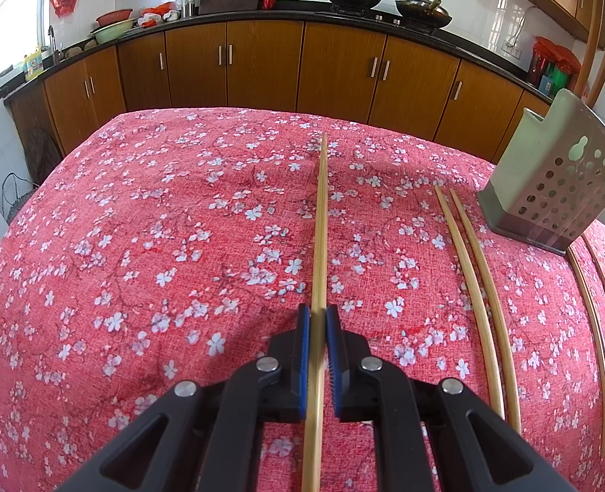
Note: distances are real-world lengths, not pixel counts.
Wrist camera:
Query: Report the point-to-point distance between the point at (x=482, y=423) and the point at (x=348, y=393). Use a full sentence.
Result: The estimated distance from the point at (x=348, y=393) to the point at (x=482, y=423) is 3.9cm.
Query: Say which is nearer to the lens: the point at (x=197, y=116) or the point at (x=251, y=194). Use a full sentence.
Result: Depth-wise, of the point at (x=197, y=116) and the point at (x=251, y=194), the nearer is the point at (x=251, y=194).
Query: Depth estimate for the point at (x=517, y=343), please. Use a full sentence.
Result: The camera depth at the point at (x=517, y=343) is 11.8cm.
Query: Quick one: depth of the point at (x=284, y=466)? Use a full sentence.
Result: The point at (x=284, y=466) lies at roughly 8.0cm from the camera.
